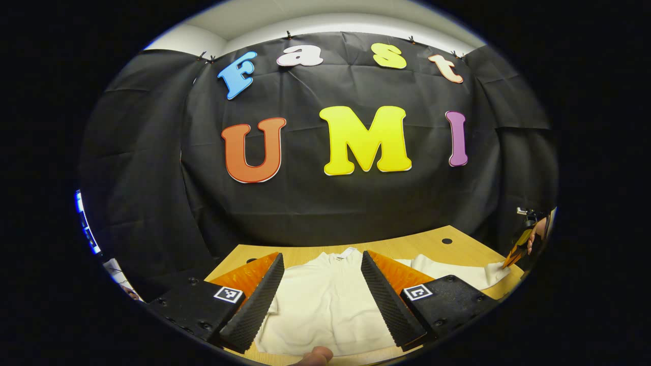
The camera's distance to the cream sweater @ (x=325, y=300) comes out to 12.9 inches.
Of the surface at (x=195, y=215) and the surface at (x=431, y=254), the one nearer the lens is the surface at (x=431, y=254).
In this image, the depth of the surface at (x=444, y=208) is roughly 24.6 inches.
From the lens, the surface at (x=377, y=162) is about 23.3 inches away.
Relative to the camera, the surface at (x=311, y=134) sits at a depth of 23.3 inches.
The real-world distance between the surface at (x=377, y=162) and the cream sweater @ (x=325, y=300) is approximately 21.7 inches.
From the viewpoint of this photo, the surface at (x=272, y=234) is 26.1 inches away.
